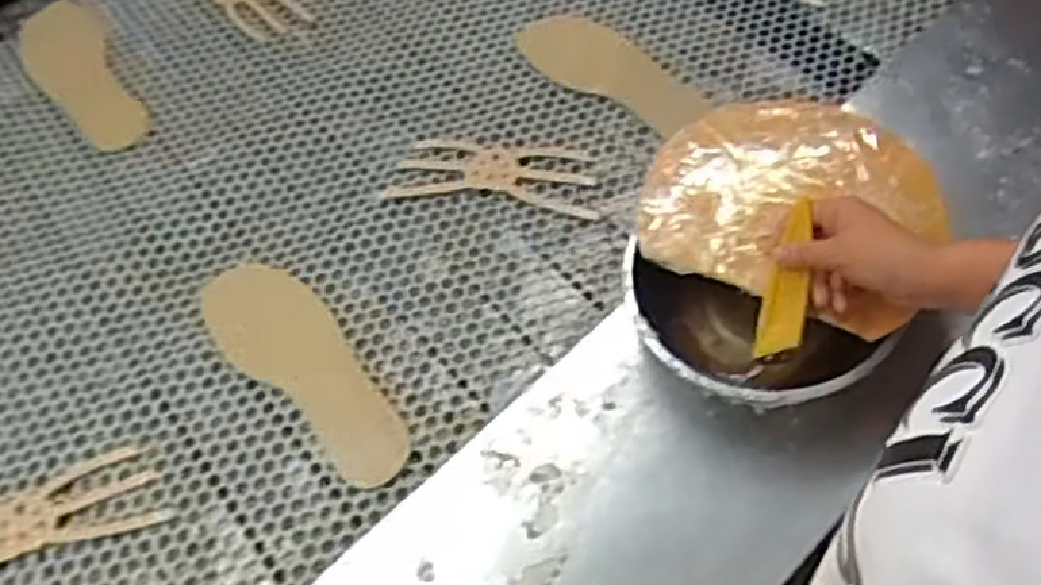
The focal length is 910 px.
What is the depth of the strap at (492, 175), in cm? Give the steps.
Opposite edges: (397, 163), (596, 186)
Physical span ≈ 19.7 cm
Span in the image = √((596 - 397)² + (186 - 163)²) = 200 px
Distance = focal length · physical span / span in the image = 910 · 19.7 / 200 = 89.6 cm
